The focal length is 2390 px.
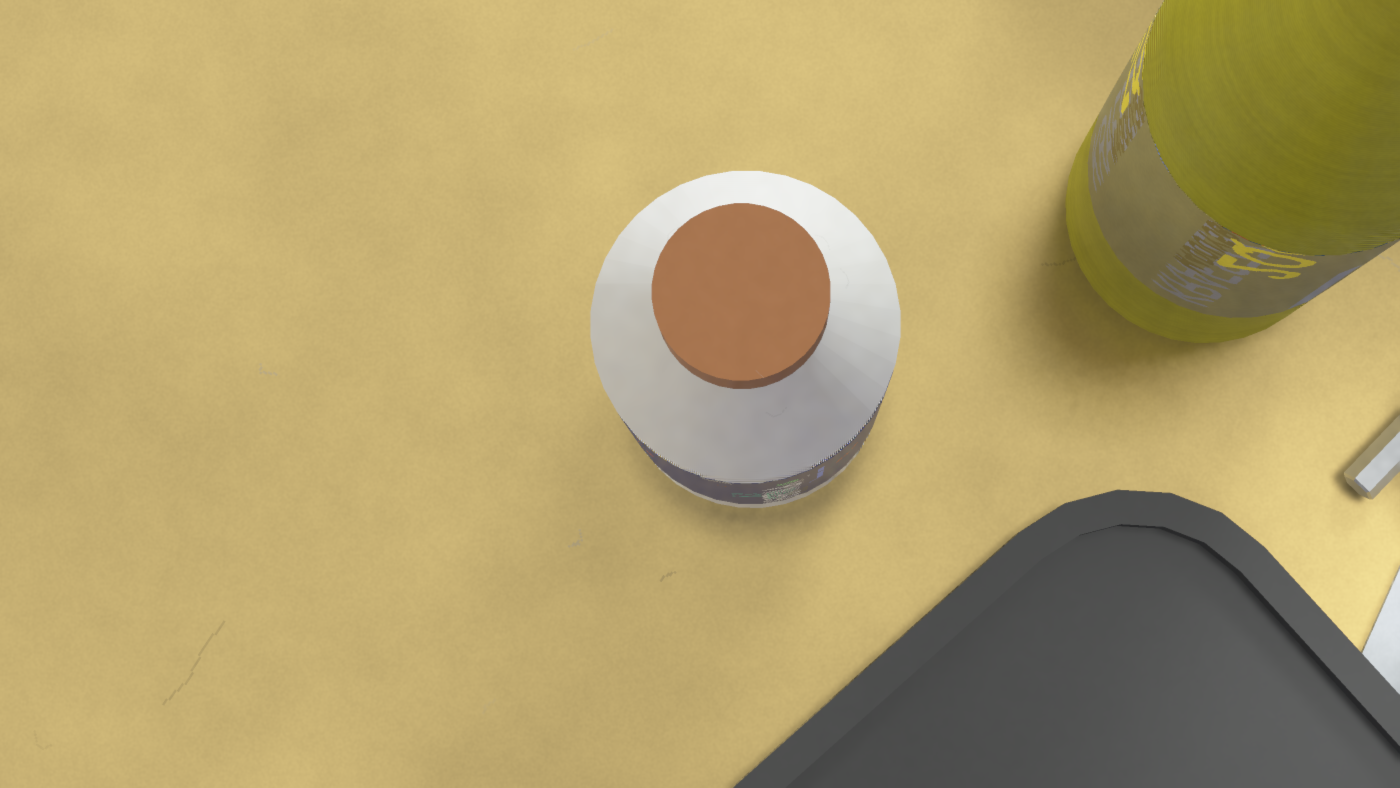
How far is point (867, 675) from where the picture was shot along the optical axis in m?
0.505

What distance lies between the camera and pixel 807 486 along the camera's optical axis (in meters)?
0.489

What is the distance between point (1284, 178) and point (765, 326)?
8.7 centimetres

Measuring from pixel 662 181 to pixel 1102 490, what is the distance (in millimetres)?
118

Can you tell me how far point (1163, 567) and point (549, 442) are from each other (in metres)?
0.136

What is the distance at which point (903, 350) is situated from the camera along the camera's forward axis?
52.4cm

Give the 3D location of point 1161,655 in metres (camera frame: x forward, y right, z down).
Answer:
(0.510, 0.098, 0.056)

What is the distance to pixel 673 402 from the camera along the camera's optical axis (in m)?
0.423

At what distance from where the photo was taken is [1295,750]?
1.664ft

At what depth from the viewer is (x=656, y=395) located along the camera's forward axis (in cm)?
42.5

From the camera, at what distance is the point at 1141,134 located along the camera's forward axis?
1.375 ft

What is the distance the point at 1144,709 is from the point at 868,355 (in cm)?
12.8

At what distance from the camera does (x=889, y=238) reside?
52.7 centimetres

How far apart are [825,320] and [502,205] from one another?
0.495 ft

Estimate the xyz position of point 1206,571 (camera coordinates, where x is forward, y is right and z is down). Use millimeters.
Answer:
(512, 108, 38)

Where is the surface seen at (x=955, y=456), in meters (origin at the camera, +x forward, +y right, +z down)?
(0.522, 0.056, 0.014)

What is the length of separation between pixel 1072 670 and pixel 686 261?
0.160 m

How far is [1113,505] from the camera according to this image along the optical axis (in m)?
0.507
